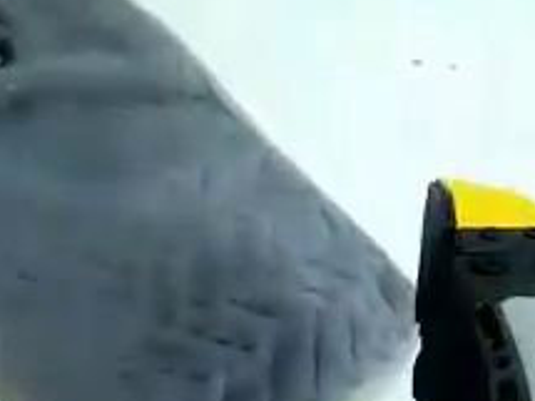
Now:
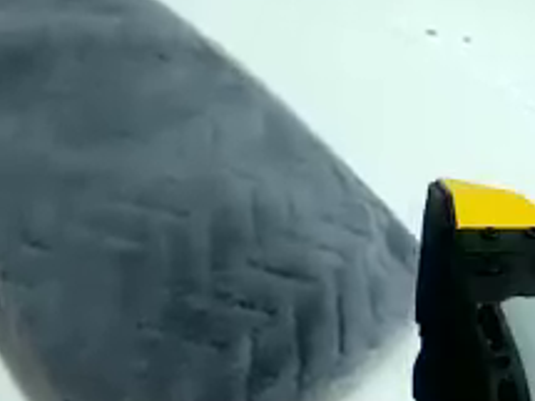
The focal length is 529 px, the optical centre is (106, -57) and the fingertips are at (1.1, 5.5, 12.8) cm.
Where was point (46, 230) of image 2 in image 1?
[34, 263]
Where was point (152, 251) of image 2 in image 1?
[136, 286]
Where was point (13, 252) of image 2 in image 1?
[2, 284]
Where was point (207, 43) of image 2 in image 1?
[207, 79]
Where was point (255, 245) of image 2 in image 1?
[237, 284]
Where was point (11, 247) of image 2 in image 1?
out of view
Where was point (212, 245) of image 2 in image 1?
[195, 282]
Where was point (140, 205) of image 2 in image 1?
[127, 241]
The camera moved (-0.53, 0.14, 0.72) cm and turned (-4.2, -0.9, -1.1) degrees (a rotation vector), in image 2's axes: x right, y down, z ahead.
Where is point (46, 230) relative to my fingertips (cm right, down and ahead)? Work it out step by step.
Match in image 1: (34, 263)
Lens distortion: too large to triangulate
Depth ≈ 18.1 cm
Right of the camera ≈ -2.3 cm
Down from the camera ≈ 11.0 cm
From the fingertips = (right, down, depth) - fingertips = (-2.3, 11.0, 18.1) - (1.1, 5.5, 12.8) = (-3.4, 5.5, 5.3) cm
Would closing now pinch that exact spot? no
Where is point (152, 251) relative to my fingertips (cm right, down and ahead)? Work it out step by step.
Match in image 1: (136, 286)
Lens distortion: too large to triangulate
Depth ≈ 17.3 cm
Right of the camera ≈ 1.7 cm
Down from the camera ≈ 11.5 cm
From the fingertips = (right, down, depth) - fingertips = (1.7, 11.5, 17.3) - (1.1, 5.5, 12.8) = (0.6, 6.0, 4.5) cm
Would closing now pinch that exact spot? no
